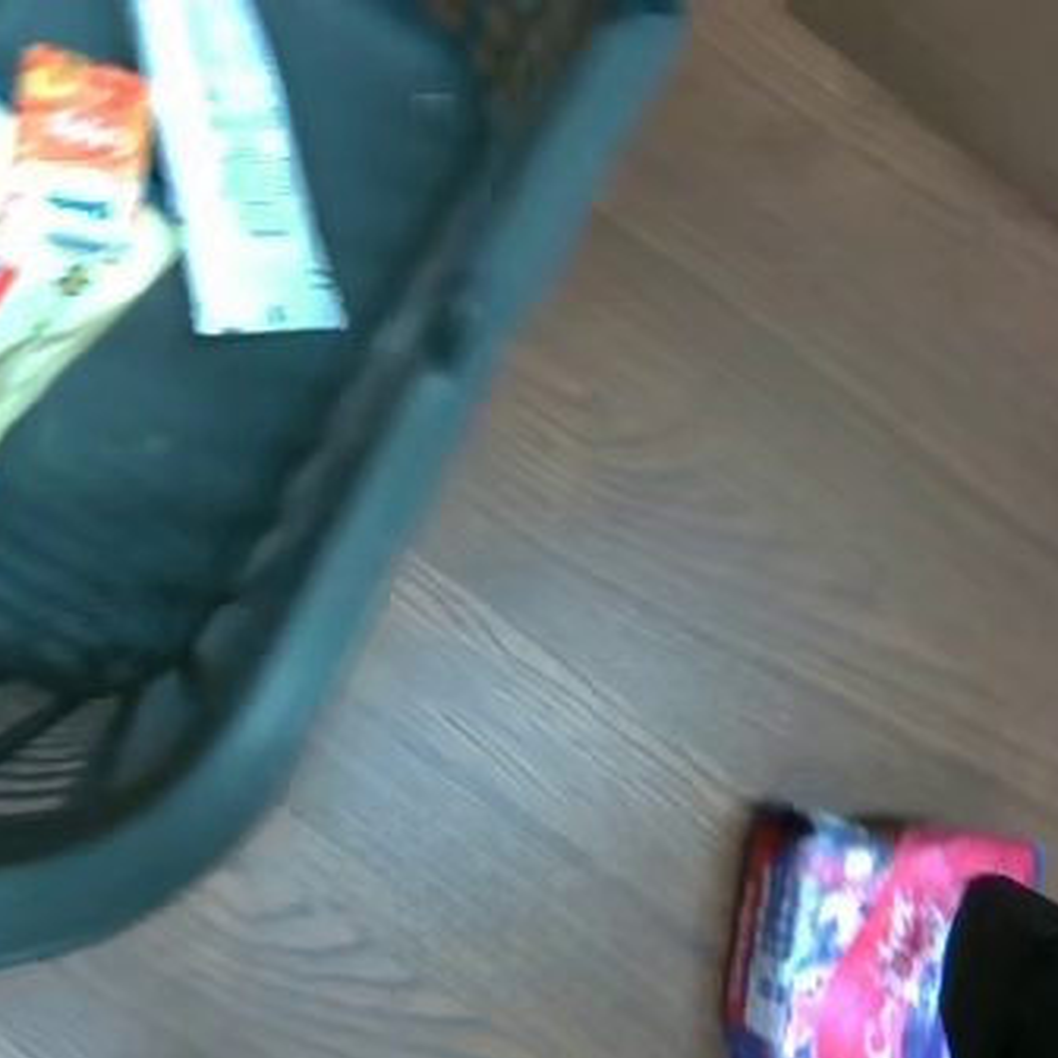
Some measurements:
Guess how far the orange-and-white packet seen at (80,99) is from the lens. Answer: ~16.2 inches
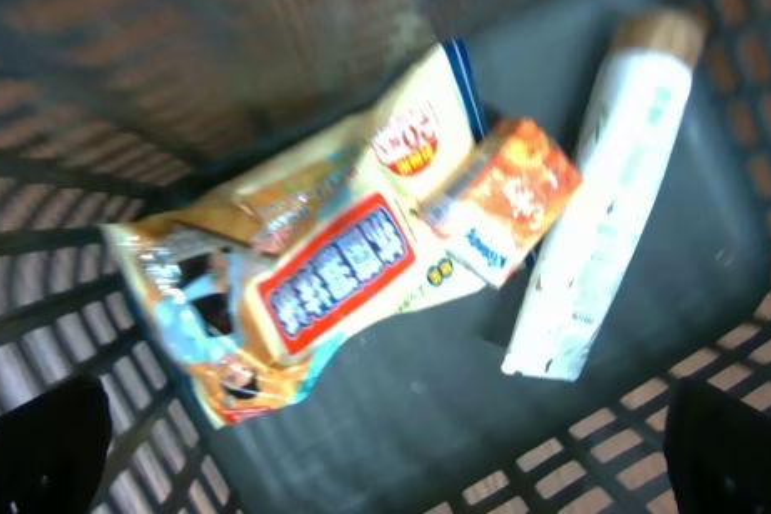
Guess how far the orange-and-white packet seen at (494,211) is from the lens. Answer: ~10.6 inches
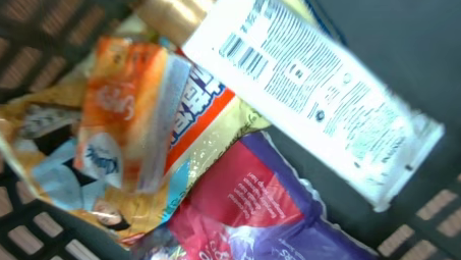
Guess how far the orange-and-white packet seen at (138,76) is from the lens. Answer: ~6.5 inches
